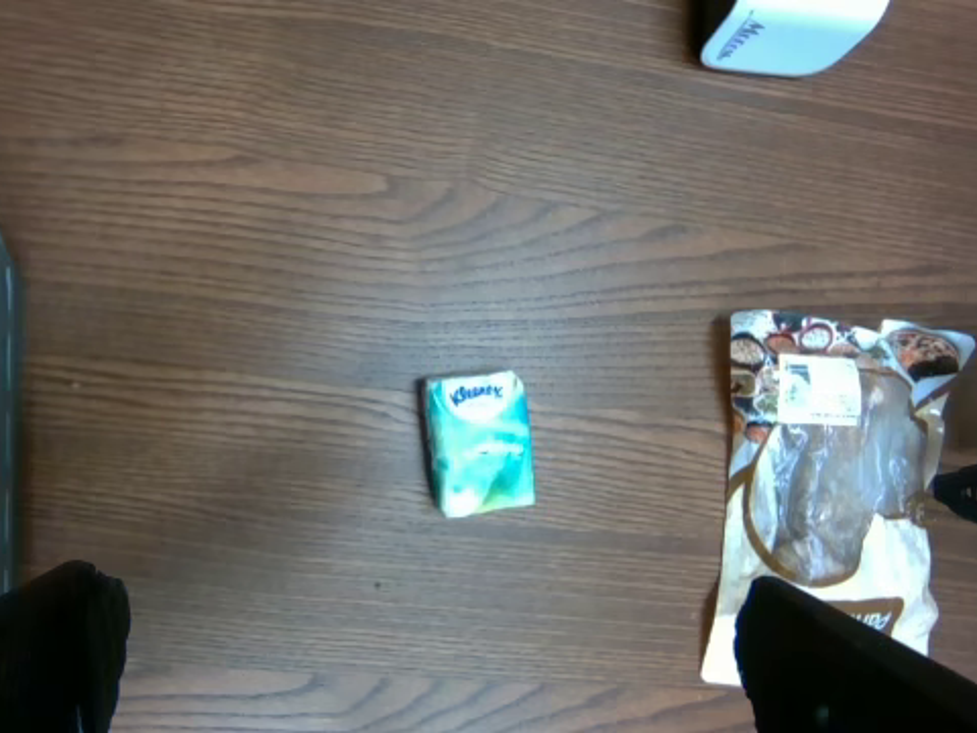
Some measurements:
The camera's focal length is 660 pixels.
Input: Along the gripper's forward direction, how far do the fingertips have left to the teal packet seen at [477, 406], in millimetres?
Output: 241 millimetres along the approach axis.
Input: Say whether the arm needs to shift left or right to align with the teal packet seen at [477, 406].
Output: Going by the photo, right.
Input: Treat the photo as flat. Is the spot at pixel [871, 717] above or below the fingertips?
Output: The spot at pixel [871, 717] appears below the fingertips in the photo.
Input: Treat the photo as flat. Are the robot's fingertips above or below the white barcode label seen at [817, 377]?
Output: The robot's fingertips appear below the white barcode label seen at [817, 377] in the photo.
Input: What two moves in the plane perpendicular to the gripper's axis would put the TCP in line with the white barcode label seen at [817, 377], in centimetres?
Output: The gripper should go 24.4 centimetres right and 11.3 centimetres down.
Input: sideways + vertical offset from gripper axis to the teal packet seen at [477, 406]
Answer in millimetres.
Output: Aligning the claw with the teal packet seen at [477, 406] in the gripper frame takes 28 millimetres right and 104 millimetres down.
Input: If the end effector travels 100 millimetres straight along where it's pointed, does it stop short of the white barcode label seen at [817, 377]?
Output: Yep
